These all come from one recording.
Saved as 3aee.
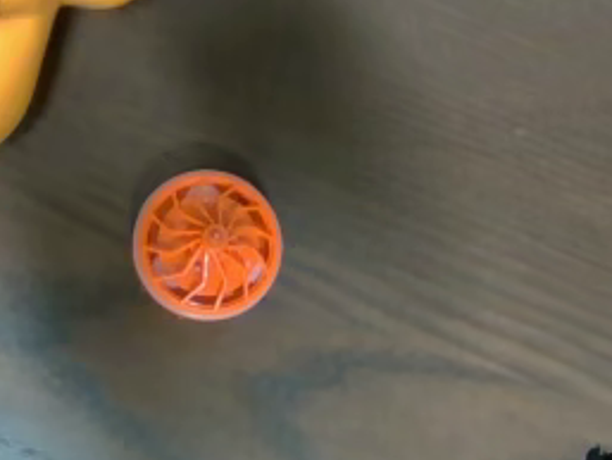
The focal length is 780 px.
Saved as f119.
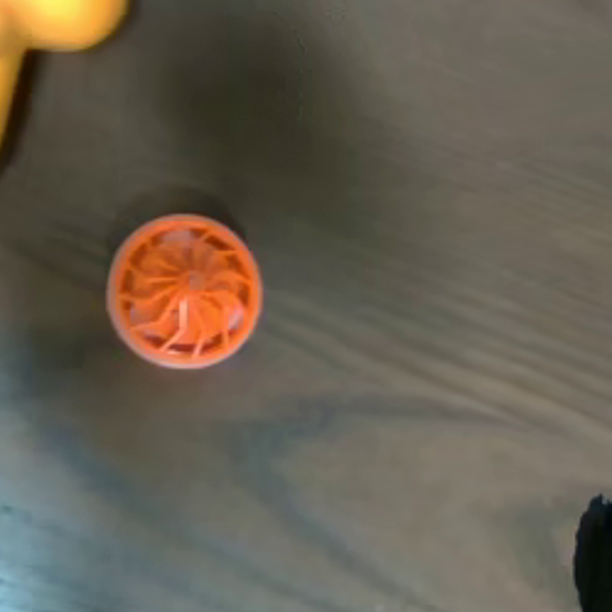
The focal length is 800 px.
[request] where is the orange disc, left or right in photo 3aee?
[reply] left
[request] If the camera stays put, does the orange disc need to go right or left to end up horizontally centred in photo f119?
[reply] right
